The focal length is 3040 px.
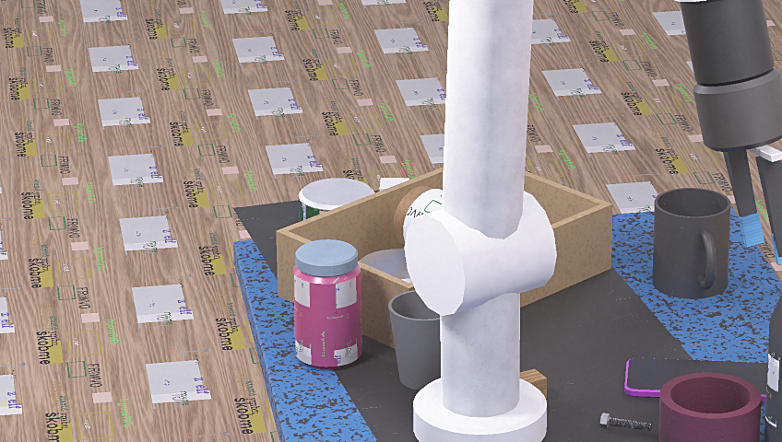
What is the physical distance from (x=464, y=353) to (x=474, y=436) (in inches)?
3.08

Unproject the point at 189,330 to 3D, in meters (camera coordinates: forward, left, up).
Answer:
(5.283, 0.350, -0.190)

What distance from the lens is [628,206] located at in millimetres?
5756

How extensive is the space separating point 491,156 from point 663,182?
313.4 centimetres

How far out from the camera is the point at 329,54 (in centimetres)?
652.0

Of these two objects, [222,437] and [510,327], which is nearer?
[510,327]

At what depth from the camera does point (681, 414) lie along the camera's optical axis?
284.7 cm

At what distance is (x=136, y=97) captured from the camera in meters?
6.30

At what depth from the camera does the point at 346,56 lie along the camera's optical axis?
6.51 meters

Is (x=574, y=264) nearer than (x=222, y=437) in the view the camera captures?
Yes

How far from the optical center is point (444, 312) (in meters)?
2.82

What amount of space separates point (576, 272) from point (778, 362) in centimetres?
44.9

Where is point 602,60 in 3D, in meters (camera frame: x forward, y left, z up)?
(6.473, -0.450, 0.342)

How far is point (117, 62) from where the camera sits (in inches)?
255.61

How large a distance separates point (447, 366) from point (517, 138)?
0.24 m

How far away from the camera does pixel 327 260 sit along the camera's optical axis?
3.00 m

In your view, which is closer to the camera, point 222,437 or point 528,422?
point 528,422
